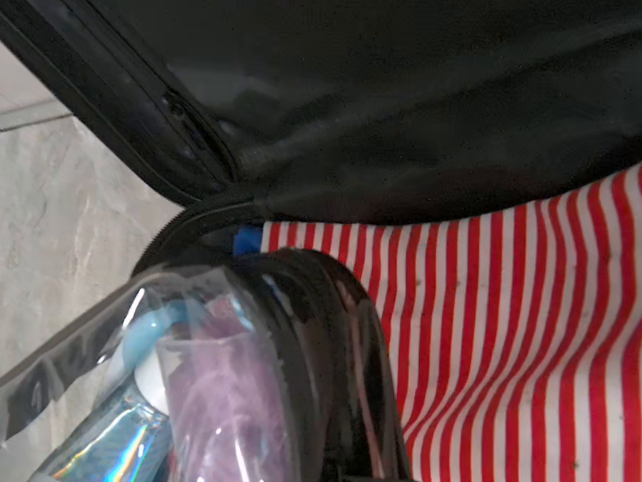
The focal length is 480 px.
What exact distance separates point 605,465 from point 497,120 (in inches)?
5.12

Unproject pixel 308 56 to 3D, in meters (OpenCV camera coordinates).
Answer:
(-0.008, -0.079, 0.247)

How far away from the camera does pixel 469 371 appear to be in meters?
0.215

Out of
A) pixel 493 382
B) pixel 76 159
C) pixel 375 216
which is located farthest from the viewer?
pixel 76 159

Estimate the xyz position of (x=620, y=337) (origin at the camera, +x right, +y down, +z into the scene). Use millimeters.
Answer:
(98, 31, 165)

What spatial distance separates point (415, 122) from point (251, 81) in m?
0.090

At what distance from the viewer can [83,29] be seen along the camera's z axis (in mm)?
263

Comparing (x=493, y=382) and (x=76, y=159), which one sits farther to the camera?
(x=76, y=159)

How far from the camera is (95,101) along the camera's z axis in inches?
11.03

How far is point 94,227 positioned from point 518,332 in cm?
41.5

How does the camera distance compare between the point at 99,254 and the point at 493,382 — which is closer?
the point at 493,382

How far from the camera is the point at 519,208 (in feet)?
0.733

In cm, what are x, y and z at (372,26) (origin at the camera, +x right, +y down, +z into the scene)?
(2.0, -8.3, 22.7)

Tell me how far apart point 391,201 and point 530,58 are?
0.075m

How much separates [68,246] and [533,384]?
0.462m

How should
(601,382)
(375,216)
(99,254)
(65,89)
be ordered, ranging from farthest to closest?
1. (99,254)
2. (65,89)
3. (375,216)
4. (601,382)

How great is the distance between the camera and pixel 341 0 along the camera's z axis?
0.222m

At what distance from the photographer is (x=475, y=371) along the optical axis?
21.3 centimetres

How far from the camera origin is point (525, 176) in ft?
0.710

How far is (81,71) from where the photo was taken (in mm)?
276

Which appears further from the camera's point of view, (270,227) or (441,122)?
(270,227)

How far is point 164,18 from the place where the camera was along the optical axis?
0.251 m
